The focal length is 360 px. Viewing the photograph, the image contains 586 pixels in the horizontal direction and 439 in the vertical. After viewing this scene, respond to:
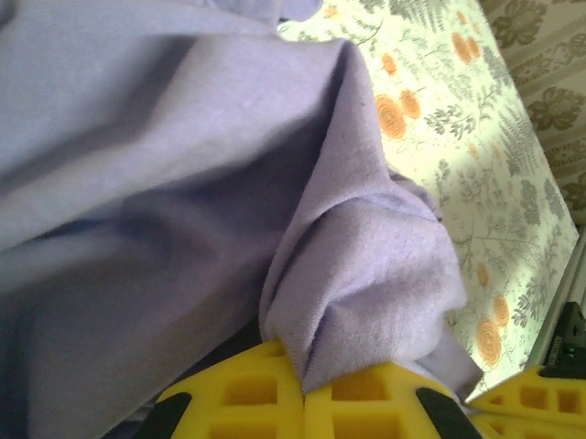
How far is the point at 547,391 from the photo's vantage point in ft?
0.48

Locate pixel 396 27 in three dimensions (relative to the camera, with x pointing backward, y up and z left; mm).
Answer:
(-332, 180, -94)

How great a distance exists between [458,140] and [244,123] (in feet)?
1.01

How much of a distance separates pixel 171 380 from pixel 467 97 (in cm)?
41.0

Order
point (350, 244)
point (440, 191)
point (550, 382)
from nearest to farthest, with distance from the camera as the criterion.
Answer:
point (350, 244) < point (550, 382) < point (440, 191)

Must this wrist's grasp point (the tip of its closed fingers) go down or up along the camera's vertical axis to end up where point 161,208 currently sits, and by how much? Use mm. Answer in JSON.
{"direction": "up", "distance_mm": 38}

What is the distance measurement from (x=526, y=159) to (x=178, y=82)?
19.39 inches

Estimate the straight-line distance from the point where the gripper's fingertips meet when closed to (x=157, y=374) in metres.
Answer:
0.04

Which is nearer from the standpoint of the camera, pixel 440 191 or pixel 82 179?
pixel 82 179

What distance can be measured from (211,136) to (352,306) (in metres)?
0.06

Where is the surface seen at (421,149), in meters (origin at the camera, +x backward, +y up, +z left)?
(-0.303, 0.060, -0.107)

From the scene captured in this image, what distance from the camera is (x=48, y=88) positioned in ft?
0.31

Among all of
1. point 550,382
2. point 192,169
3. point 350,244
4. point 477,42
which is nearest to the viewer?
point 350,244

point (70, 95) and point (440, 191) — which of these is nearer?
point (70, 95)

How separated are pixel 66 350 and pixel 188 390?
0.184 feet

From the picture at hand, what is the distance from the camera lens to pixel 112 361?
0.320ft

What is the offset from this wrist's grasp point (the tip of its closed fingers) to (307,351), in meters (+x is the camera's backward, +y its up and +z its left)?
(0.023, 0.008, 0.000)

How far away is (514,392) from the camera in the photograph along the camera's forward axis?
15.2 centimetres

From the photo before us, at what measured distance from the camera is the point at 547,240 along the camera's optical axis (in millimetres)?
434

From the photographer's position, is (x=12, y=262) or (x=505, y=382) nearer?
(x=12, y=262)

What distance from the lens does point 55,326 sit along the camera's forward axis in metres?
0.10

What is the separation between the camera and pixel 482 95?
422mm

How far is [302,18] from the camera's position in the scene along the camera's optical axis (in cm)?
23.5

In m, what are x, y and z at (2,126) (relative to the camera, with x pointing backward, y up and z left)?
(-0.089, 0.024, 0.074)

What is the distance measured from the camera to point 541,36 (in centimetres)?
51.5

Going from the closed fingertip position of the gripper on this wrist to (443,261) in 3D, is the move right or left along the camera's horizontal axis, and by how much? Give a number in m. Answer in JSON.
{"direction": "right", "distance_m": 0.038}

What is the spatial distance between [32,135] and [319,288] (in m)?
0.09
